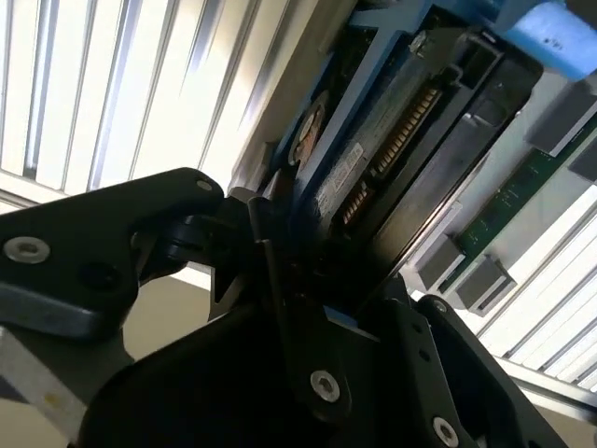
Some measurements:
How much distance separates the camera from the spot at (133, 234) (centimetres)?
About 8.4 centimetres.

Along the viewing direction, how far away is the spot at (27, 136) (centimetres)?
About 23.2 centimetres.

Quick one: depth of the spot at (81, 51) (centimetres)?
About 20.6 centimetres.

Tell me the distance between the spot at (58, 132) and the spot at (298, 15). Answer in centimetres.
About 16.3 centimetres.

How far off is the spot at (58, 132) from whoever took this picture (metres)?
About 0.229 metres.

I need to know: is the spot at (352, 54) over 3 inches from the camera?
Yep.

